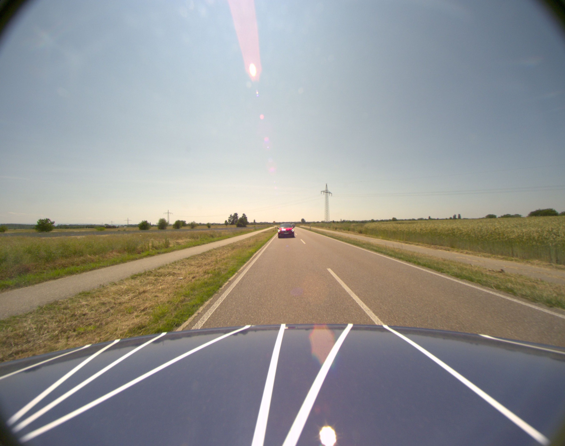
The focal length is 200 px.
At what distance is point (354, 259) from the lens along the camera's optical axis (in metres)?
8.90

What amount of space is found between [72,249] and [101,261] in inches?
47.3

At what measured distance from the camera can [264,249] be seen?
13.1 metres

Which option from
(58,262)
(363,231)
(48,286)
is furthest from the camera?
(363,231)

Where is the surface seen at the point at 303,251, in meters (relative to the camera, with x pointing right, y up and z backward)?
(1.13, -1.53, -11.52)

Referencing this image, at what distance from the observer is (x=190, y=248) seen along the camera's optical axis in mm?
16530

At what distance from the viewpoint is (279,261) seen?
8.89m

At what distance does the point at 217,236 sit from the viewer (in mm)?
26477

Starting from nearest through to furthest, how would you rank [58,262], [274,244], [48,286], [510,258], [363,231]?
[48,286] < [58,262] < [510,258] < [274,244] < [363,231]

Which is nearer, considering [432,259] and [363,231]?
[432,259]

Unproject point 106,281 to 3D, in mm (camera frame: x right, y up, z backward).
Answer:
(-6138, -1954, -6875)

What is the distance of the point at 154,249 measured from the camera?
46.4 feet

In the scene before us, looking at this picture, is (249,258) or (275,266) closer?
(275,266)

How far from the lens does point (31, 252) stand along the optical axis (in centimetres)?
816

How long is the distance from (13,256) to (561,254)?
2146cm

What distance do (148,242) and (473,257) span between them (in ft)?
67.8

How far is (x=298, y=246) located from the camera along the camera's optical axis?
14199 millimetres

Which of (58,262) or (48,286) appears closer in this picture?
(48,286)

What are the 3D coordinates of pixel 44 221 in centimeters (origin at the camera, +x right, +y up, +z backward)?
(-8948, 138, -7416)

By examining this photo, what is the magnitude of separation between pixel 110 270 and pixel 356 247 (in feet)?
42.8

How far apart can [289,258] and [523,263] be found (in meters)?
10.3

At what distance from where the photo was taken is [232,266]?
7765mm

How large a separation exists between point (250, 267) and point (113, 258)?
27.3ft
